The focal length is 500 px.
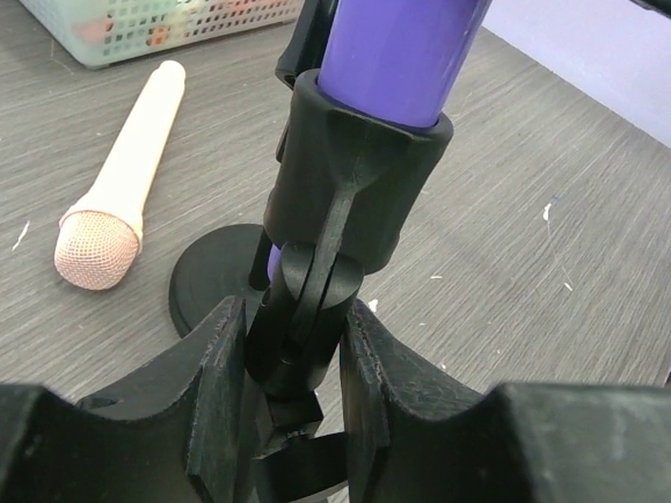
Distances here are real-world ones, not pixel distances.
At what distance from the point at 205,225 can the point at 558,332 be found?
28.2 cm

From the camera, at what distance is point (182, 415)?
2.89 inches

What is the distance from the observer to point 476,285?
40.6 centimetres

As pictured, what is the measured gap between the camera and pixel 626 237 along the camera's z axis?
50.8 centimetres

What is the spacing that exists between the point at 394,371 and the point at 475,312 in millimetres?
313

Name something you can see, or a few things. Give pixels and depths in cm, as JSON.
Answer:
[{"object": "black stand clip", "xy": [351, 177], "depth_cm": 12.2}]

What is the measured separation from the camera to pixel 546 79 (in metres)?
0.685

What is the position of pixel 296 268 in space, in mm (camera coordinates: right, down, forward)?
(-10, 4, 125)

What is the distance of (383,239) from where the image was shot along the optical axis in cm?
13.3

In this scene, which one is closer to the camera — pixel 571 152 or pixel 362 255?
pixel 362 255

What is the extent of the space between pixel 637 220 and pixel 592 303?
15.5cm

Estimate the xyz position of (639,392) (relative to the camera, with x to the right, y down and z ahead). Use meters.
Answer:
(0.021, 0.010, 0.036)

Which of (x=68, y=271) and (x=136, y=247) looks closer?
(x=68, y=271)

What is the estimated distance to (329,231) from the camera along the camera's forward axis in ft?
0.413

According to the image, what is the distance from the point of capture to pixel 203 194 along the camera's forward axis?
0.378 meters

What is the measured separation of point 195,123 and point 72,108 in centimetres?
9.9

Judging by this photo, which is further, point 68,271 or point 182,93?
point 182,93

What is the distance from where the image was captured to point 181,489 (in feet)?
0.238
